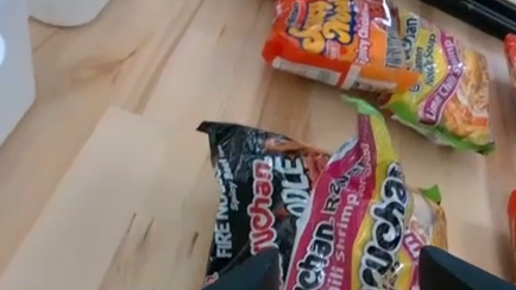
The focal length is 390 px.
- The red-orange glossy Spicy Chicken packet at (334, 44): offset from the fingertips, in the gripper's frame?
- Right: 0.006 metres; up: 0.065 metres; forward: 0.230 metres
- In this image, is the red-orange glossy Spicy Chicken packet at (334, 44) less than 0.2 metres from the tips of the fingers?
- No
